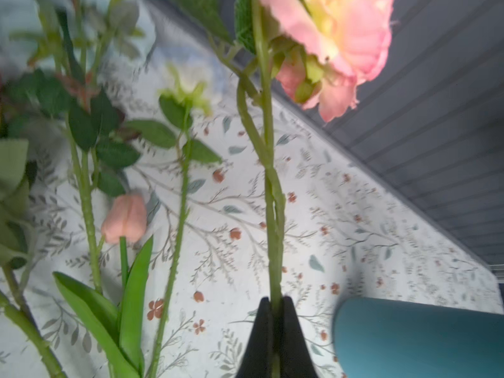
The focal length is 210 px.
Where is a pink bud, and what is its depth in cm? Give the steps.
Position in the image: (126, 217)
Endpoints: (123, 195), (123, 236)
Size in pixels = 236 - 195 = 41 px
Actual size ≈ 3.6 cm
Depth = focal length × actual size / size in pixels = 210 × 3.6 / 41 = 18.4 cm
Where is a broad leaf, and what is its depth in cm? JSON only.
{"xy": [154, 131], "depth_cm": 25.1}
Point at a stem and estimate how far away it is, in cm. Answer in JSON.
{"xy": [43, 345], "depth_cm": 14.7}
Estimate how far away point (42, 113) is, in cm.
20.0
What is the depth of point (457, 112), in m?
0.354
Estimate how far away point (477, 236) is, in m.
0.584
